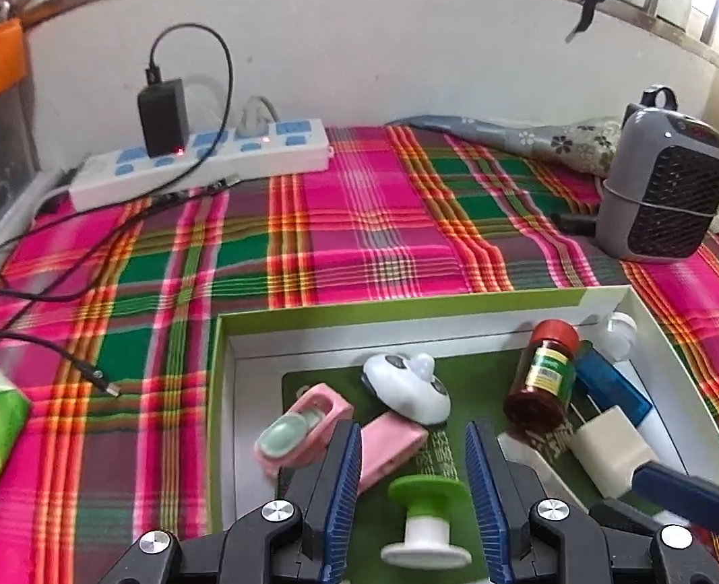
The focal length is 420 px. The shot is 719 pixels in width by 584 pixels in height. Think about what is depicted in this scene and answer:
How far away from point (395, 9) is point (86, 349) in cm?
43.2

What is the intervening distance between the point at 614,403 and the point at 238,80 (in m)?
0.470

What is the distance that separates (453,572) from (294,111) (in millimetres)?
466

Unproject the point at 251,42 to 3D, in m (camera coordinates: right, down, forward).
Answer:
(-0.126, -0.276, 0.390)

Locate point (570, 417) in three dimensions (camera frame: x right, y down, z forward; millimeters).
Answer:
(111, 66, 192)

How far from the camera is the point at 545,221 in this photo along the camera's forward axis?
0.335m

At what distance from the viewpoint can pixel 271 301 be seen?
249 mm

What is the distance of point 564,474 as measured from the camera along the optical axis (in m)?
0.170

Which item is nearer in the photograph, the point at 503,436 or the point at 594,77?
the point at 503,436

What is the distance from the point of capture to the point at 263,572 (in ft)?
0.198

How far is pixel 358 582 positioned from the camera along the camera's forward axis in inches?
5.39

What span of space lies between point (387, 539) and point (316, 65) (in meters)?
0.453

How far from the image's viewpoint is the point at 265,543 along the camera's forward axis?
0.223 feet

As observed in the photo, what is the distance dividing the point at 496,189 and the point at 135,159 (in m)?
0.346

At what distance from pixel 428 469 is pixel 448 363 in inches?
2.46

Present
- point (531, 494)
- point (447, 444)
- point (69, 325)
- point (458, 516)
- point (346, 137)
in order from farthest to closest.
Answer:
point (346, 137) → point (69, 325) → point (447, 444) → point (458, 516) → point (531, 494)

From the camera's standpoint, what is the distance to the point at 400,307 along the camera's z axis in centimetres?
20.5

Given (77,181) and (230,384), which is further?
(77,181)

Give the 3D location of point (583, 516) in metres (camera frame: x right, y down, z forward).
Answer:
(0.044, 0.045, 0.066)

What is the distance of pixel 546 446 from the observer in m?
0.181

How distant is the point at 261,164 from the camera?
354 millimetres

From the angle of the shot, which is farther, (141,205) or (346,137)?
(346,137)

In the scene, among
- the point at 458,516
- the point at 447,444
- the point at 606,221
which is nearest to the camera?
the point at 458,516
